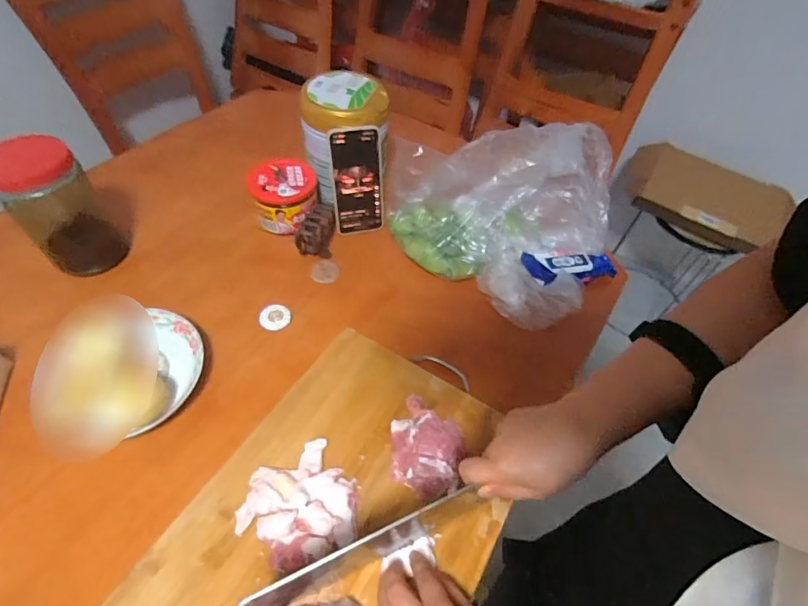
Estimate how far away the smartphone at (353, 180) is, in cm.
66.2
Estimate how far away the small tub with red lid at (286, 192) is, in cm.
69.3
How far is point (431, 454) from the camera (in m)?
0.474
